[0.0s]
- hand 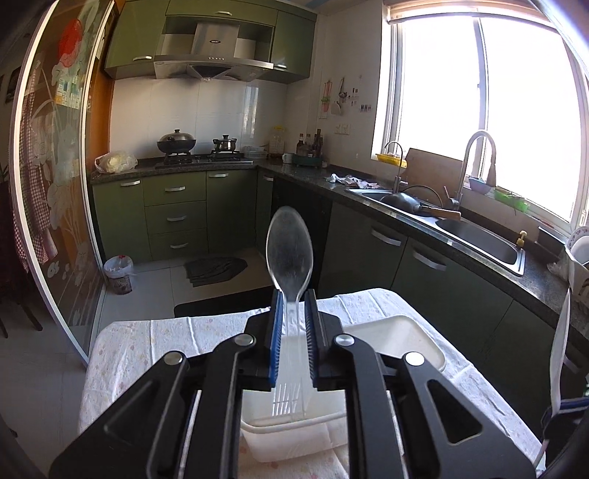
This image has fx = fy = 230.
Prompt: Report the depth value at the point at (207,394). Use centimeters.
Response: 4.9

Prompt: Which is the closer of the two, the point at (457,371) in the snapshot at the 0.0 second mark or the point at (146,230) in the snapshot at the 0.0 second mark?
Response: point at (457,371) in the snapshot at the 0.0 second mark

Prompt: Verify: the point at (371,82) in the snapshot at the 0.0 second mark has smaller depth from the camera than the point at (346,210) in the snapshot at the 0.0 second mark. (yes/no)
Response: No.

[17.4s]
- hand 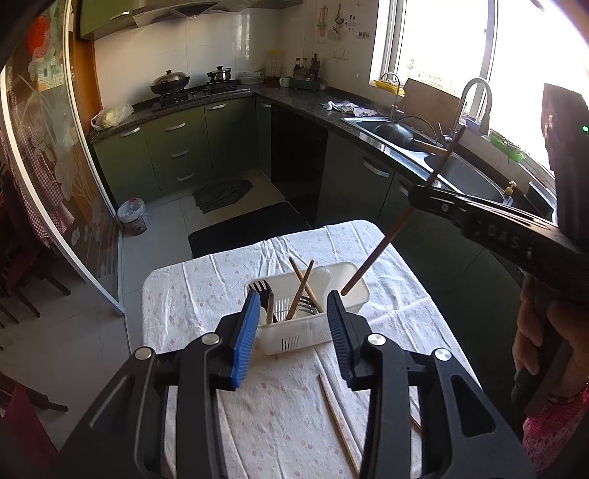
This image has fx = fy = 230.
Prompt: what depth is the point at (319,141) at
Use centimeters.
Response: 104.3

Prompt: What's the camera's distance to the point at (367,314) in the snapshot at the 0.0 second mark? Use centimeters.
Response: 39.2

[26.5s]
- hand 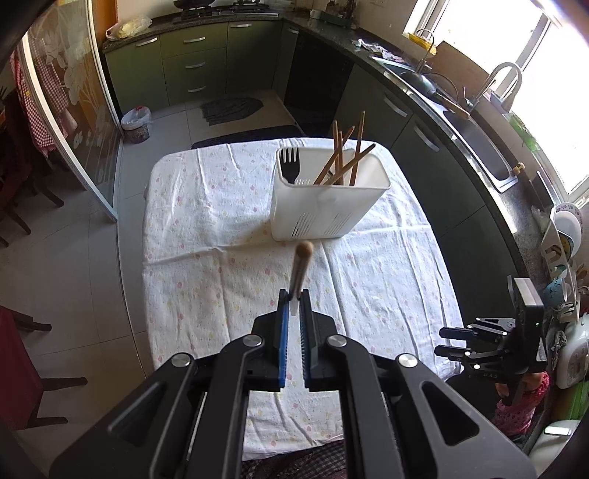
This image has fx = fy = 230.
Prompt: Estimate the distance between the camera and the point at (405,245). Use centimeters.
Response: 42.7

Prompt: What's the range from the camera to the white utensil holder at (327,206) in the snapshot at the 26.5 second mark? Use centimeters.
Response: 28.7

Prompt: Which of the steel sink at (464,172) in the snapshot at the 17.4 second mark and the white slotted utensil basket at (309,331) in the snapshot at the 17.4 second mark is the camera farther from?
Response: steel sink

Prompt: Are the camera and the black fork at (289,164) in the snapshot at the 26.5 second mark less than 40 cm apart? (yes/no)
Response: Yes.

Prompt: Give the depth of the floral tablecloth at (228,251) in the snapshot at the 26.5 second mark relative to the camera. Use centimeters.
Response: 35.8

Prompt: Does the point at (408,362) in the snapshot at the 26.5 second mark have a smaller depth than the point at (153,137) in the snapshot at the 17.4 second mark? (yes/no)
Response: Yes.

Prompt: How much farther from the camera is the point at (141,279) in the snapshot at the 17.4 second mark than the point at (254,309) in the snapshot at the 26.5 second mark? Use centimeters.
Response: 88.7

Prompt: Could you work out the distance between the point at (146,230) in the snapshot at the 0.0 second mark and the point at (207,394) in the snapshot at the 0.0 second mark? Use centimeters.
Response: 172.4

